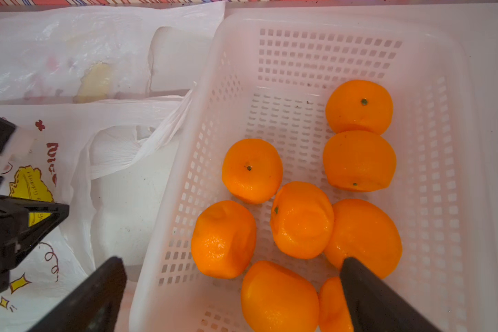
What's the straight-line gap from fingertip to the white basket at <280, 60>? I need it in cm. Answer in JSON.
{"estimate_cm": 28.6}

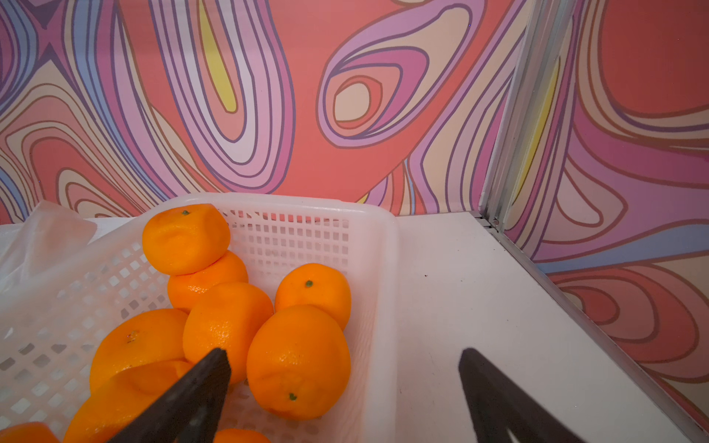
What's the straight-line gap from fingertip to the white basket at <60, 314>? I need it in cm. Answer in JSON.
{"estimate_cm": 20.9}

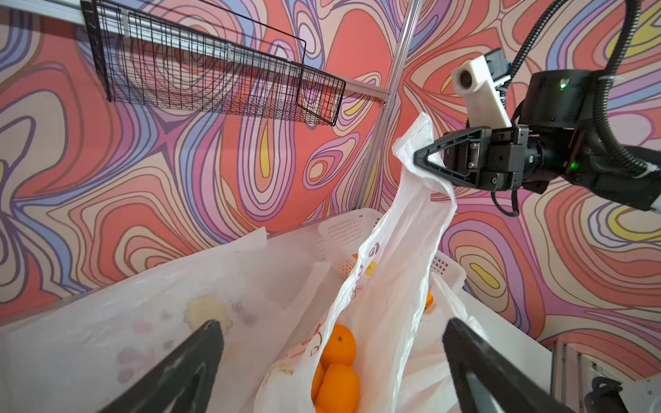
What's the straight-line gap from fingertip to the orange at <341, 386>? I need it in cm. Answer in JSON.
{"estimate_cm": 34.4}

